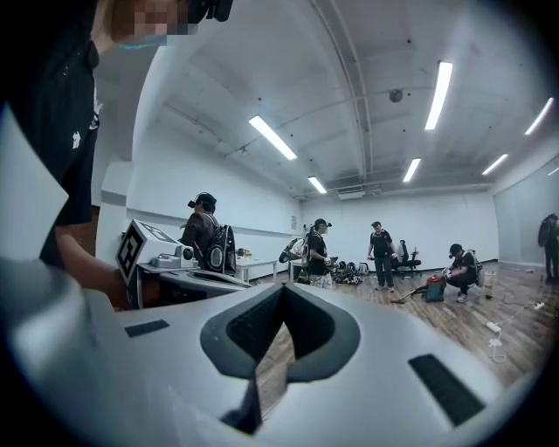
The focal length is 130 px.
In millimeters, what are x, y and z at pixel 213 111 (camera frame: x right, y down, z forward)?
(-1301, -2036, 1898)

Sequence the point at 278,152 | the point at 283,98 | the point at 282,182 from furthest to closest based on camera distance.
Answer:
the point at 282,182, the point at 278,152, the point at 283,98

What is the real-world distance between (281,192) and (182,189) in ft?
11.01

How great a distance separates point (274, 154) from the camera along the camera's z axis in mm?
3330

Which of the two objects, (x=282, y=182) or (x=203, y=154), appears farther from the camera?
(x=282, y=182)

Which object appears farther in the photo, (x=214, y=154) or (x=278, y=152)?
(x=278, y=152)

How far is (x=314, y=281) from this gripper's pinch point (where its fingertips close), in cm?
200.3

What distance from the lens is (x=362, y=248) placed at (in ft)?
14.45

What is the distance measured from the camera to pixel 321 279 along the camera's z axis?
71.89 inches

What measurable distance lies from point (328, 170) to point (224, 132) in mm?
3256

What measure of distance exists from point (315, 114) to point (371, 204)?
151.88 inches

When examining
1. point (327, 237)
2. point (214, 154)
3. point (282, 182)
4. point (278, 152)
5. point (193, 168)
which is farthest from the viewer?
point (327, 237)

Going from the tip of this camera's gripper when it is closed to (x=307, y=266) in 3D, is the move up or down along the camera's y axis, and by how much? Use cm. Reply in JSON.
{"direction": "down", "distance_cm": 67.4}

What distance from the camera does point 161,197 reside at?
6.084ft

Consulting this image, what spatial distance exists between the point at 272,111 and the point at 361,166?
3034 millimetres

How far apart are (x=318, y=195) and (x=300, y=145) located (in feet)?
9.93

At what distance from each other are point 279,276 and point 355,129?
4680 mm

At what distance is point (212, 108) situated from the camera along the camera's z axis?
1.84 m

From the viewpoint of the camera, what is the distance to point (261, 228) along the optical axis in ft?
13.14

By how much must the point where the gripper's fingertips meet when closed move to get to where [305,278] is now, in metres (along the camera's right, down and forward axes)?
(0.355, 0.871, 1.835)

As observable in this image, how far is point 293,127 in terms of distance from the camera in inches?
98.48

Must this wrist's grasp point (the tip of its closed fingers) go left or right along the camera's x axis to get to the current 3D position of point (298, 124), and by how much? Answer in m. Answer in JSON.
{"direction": "right", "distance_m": 0.331}

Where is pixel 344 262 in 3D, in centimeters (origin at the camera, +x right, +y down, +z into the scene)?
(236.3, 164.0, 467.9)

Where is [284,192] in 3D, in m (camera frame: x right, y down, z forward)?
(0.054, -1.058, 5.070)

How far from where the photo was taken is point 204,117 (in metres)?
1.99

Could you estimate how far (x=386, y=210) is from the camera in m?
4.12

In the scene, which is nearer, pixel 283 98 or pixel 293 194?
pixel 283 98
